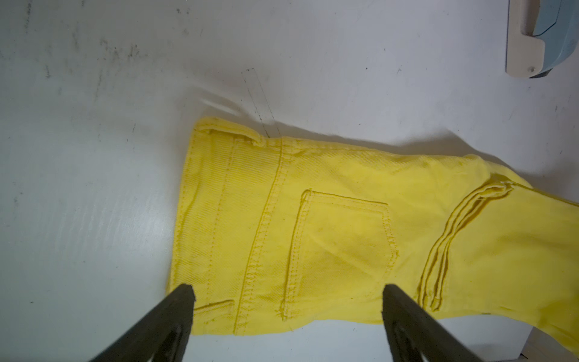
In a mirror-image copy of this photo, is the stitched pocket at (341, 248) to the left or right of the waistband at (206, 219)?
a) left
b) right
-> a
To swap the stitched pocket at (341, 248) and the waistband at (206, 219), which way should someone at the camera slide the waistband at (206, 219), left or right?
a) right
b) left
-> a
